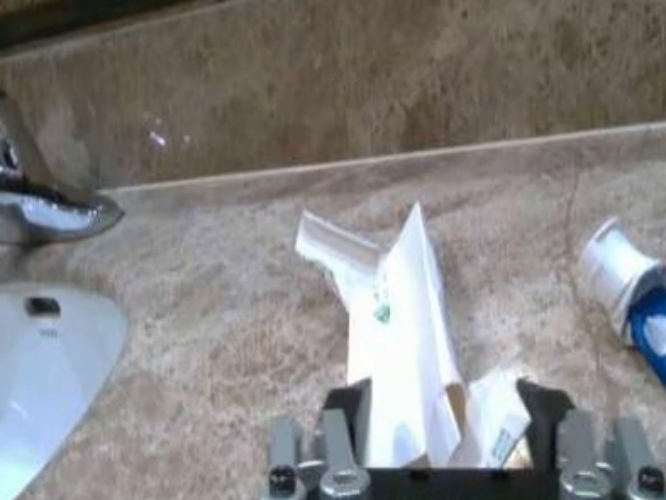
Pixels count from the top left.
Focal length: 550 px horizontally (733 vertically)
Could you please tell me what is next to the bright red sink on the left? The sink on the left is actually white, and there is a metallic faucet next to it.
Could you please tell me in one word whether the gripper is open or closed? Open
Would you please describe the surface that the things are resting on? They are resting on a mottled brown and beige countertop that looks like stone.
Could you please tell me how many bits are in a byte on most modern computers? Eight bits
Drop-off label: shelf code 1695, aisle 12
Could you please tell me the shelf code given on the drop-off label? Shelf code 1695
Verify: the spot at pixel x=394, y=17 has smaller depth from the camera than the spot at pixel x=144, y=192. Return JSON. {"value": true}
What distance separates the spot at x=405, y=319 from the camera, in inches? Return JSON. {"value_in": 10.1}
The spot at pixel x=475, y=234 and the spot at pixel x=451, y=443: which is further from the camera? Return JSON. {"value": "spot at pixel x=475, y=234"}
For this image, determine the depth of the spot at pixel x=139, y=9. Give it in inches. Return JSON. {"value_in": 21.3}
